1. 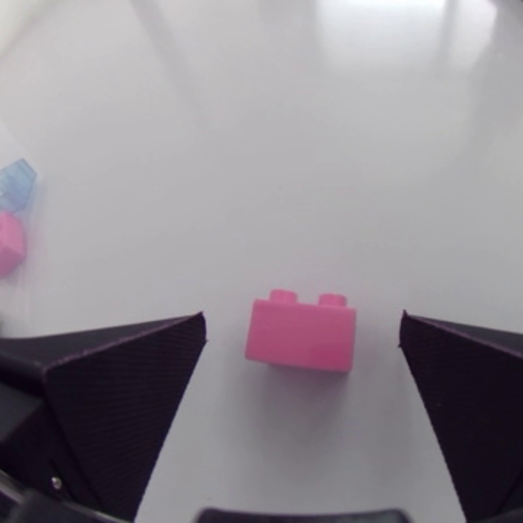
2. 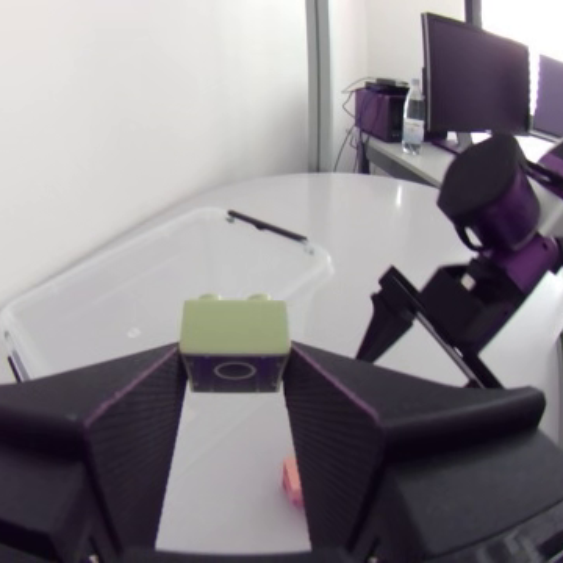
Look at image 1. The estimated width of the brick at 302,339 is 20 mm.
